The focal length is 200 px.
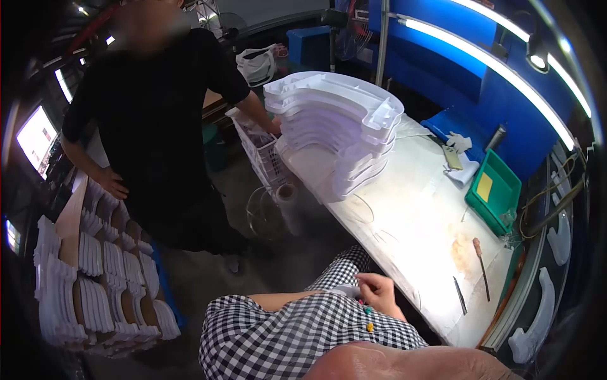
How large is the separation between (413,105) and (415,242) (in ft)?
4.766

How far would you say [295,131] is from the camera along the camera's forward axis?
2.325 feet

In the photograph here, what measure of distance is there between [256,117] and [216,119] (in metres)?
1.261

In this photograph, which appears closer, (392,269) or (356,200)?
(392,269)

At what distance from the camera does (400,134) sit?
0.806 metres

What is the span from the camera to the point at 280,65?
1.141 metres

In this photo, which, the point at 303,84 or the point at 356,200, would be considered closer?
the point at 303,84

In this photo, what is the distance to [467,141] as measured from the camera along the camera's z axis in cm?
75.8

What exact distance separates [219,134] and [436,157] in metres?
1.769

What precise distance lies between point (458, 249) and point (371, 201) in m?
0.377

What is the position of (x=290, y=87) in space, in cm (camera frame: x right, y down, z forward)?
(-4.2, -30.2, 50.0)

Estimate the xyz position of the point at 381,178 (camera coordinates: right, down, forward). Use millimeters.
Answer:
(283, -54, 683)

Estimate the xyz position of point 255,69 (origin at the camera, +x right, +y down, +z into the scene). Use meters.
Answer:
(-0.327, -0.805, 1.052)

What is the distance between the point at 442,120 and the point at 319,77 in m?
0.781

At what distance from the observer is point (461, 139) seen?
0.763 meters

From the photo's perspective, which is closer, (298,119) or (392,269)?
(392,269)

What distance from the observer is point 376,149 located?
43.8cm

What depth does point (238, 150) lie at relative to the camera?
64.47 inches

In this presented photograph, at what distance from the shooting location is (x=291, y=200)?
1022mm

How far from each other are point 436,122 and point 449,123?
0.387 feet

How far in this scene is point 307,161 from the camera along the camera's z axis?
0.773 metres
